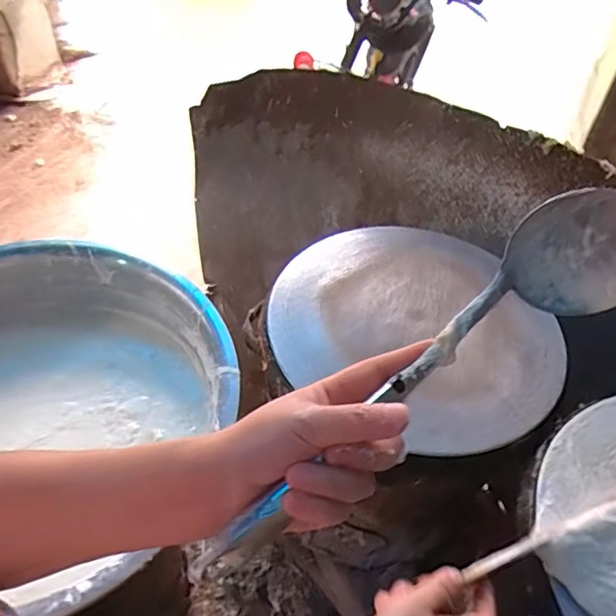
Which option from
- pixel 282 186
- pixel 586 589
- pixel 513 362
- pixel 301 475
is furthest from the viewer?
pixel 282 186

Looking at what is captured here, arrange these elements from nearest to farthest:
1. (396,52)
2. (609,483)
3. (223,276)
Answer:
(609,483) < (223,276) < (396,52)

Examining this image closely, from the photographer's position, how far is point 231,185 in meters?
1.083

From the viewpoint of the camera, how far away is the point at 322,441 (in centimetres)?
28.4

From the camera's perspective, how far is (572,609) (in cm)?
47.8

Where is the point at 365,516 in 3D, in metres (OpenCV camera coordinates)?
(0.077, 0.277, 0.724)

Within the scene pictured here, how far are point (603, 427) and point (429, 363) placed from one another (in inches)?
15.31

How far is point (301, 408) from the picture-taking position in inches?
11.67

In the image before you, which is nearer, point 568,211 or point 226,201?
point 568,211

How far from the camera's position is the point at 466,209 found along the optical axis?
0.967 m

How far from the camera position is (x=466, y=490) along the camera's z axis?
0.671 m

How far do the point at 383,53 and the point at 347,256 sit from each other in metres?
1.547

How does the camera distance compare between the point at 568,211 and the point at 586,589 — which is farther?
the point at 586,589

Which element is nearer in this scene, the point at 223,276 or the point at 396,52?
the point at 223,276

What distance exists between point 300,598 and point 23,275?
0.750 m

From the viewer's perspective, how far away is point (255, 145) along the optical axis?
3.356 ft

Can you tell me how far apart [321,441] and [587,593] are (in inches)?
13.83

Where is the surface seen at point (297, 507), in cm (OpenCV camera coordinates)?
(-0.5, 10.2, 28.1)

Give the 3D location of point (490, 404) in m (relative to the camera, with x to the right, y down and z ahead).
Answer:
(0.210, 0.111, 0.624)

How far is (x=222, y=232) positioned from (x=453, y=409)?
71.3 centimetres

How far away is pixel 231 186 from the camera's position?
42.72 inches

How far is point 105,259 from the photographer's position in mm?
909

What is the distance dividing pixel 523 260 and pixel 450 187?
62.9 centimetres
